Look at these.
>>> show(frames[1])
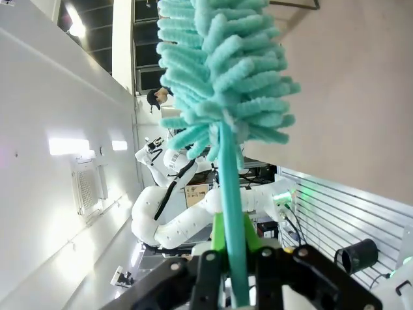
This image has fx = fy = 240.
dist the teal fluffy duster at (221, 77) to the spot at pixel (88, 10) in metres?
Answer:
7.02
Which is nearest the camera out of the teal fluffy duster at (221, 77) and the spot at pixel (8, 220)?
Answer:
teal fluffy duster at (221, 77)
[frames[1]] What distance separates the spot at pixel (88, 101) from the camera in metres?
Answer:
3.07
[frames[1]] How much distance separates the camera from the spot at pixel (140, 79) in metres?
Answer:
5.58
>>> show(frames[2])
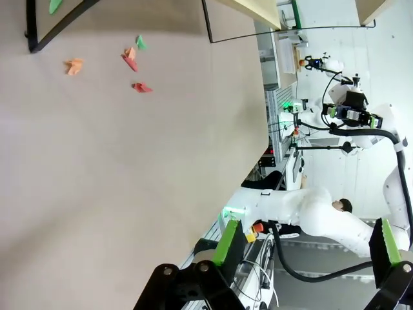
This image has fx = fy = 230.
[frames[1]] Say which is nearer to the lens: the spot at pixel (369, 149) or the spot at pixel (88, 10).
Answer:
spot at pixel (369, 149)
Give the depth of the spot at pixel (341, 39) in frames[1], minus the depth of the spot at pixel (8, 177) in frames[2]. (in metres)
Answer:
0.18
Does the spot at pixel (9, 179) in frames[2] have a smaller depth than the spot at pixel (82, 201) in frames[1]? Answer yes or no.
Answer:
Yes.
